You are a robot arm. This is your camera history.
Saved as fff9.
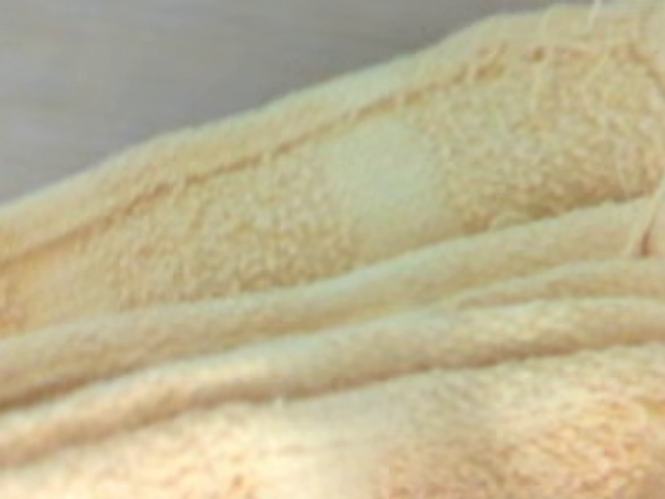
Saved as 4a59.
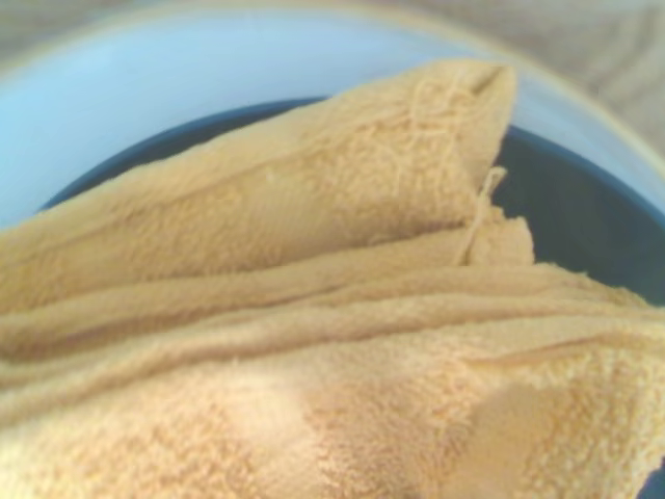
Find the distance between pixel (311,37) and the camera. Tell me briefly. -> About 15.6 cm from the camera.
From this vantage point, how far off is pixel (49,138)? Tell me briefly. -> I'd estimate 15.8 cm.
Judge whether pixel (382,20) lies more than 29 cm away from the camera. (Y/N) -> N
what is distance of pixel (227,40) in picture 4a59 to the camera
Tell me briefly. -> About 15.6 cm from the camera.
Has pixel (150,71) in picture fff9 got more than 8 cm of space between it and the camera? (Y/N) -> Y
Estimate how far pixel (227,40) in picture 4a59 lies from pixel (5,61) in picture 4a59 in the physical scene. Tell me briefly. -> Somewhere around 5.6 cm.
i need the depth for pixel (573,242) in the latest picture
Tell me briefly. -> That's 15.6 cm.
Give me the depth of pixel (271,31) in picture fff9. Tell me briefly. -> Looks like 17.2 cm.
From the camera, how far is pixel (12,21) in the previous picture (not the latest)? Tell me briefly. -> 17.2 cm from the camera.
